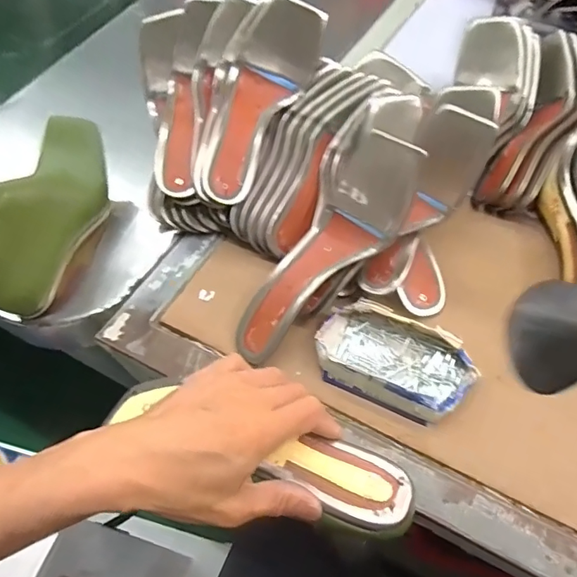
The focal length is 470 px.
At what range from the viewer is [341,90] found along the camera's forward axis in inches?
21.04

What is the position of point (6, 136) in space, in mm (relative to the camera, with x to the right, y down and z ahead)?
(-398, -211, 747)

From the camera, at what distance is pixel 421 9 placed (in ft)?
2.42

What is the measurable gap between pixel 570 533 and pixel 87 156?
23.39 inches

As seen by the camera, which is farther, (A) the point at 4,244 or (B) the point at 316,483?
(A) the point at 4,244

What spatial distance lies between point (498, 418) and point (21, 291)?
45.6cm

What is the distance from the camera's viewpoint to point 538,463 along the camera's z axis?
34.9 centimetres

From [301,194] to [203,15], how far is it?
22.1 centimetres

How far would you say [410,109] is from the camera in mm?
492

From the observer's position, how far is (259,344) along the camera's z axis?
1.411 feet

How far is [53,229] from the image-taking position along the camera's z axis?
1.693 feet

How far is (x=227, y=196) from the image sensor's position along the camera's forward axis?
494mm

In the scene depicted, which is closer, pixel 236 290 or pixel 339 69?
pixel 236 290

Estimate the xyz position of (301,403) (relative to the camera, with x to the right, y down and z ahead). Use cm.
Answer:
(0.9, 7.4, 29.5)

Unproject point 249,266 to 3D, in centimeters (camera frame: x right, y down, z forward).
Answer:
(-3.9, -2.1, 50.1)

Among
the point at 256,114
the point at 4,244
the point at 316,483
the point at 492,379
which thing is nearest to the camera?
the point at 316,483

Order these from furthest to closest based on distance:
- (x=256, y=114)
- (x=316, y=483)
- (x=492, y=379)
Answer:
(x=256, y=114) → (x=492, y=379) → (x=316, y=483)

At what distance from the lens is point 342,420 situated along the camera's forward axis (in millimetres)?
393

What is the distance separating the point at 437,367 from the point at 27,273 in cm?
39.9

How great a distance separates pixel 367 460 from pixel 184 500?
12.3cm

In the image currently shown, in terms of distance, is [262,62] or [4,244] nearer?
[4,244]

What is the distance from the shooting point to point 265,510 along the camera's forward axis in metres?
0.28

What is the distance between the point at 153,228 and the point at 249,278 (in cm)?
16.0
